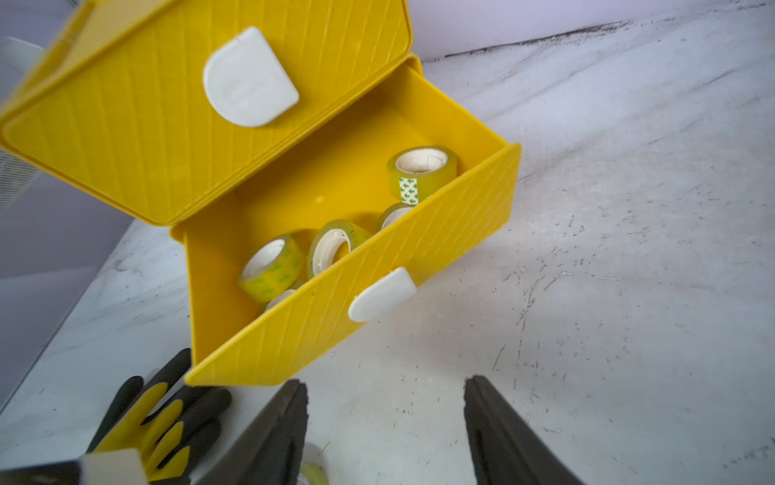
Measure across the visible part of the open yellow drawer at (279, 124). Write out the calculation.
Physical size ≈ 18.7 cm
Edges: (153, 225), (410, 22)
Size in the image = sqrt((410 - 153)^2 + (225 - 22)^2) = 328 px
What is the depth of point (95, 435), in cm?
27.3
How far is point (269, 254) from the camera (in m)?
0.202
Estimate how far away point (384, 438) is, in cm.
21.0
